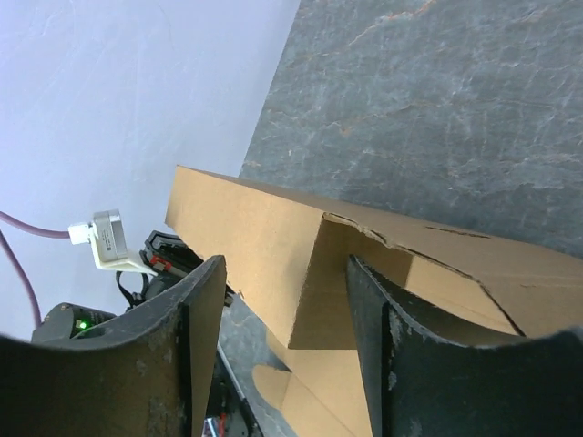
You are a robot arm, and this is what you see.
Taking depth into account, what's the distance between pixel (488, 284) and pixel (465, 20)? About 35.0 cm
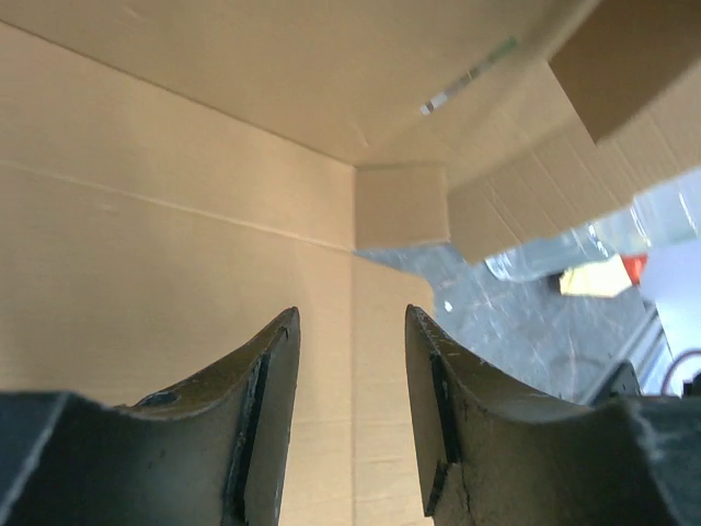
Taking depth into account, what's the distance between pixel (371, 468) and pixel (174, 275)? About 15.1 cm
